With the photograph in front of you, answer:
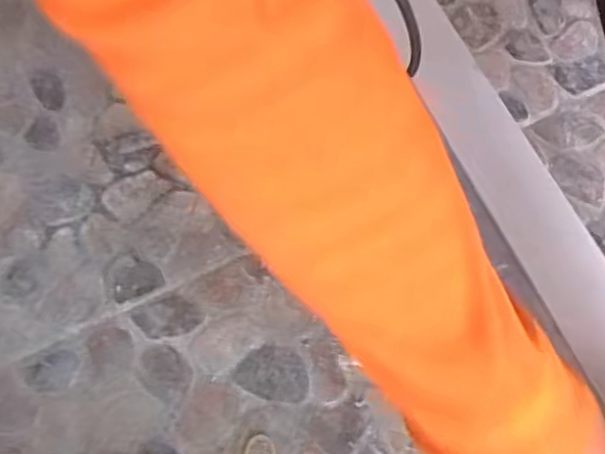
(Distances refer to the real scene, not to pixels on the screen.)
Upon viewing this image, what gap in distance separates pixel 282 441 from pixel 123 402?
11.5cm

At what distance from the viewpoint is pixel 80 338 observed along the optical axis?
20.00 inches

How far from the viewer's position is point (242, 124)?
0.21 meters

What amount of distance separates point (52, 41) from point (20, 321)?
24.2 centimetres

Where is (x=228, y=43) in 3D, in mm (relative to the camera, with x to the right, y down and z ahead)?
(-20, -55, 202)

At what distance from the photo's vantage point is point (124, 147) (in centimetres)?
55.6

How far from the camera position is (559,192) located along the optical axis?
0.47 meters

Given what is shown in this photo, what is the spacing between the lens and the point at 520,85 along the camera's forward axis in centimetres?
50.3

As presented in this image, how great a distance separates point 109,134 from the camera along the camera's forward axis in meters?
0.57

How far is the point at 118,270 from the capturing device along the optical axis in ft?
1.71

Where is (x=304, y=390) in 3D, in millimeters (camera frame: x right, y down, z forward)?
(5, 111, 460)

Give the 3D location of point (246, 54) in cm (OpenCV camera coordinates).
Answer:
(-1.5, -5.3, 20.4)

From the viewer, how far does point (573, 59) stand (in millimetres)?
500

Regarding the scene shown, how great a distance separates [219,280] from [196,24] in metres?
0.32

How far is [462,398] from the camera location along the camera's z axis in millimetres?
246

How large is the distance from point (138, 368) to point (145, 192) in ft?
0.44
